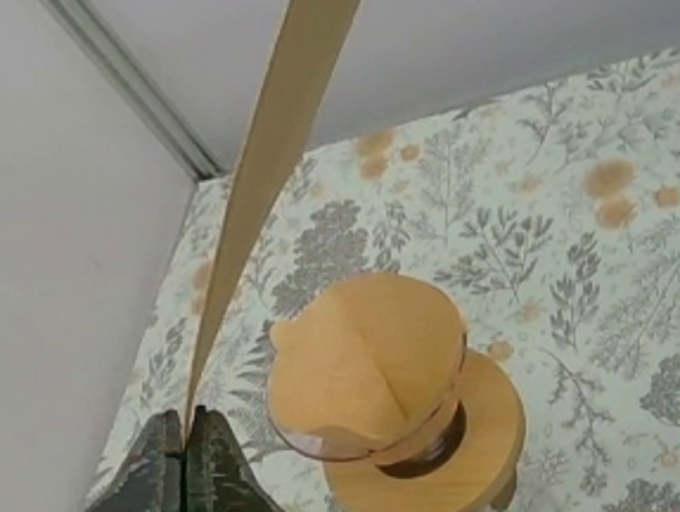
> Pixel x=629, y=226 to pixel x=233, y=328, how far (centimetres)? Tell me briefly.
From pixel x=629, y=226 to pixel x=233, y=328 it is 36.6 centimetres.
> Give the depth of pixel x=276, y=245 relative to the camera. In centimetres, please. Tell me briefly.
The distance from the camera to pixel x=276, y=245 is 95.0 centimetres.
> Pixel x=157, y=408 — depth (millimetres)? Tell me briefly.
In camera coordinates, pixel x=157, y=408 has a depth of 879 millimetres.
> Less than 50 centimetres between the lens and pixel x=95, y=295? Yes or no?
No.
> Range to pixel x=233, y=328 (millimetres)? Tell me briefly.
Looking through the camera, pixel x=233, y=328 is about 901 millimetres away.
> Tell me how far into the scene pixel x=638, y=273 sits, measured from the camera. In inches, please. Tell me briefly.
The z-distance from the camera to pixel x=638, y=273 is 28.4 inches.
